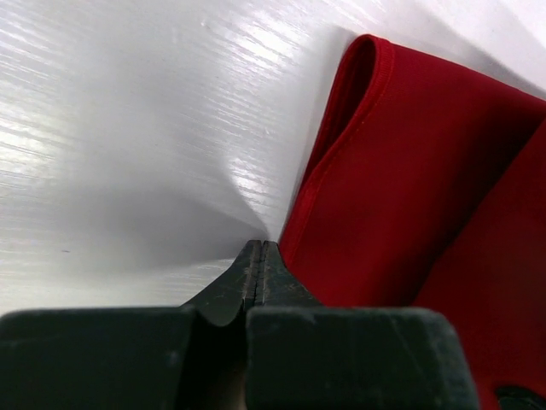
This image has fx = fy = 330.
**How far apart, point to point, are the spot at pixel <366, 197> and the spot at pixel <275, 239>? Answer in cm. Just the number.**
4.6

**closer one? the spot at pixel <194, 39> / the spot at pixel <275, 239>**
spot at pixel <194, 39>

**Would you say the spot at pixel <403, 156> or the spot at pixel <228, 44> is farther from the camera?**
spot at pixel <403, 156>

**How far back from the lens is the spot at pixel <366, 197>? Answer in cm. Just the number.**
15.1

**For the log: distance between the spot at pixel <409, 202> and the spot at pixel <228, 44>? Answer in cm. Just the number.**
10.9

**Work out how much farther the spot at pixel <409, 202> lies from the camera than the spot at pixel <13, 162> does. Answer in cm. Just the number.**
6.0

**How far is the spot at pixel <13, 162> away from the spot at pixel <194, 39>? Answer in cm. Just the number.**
6.7

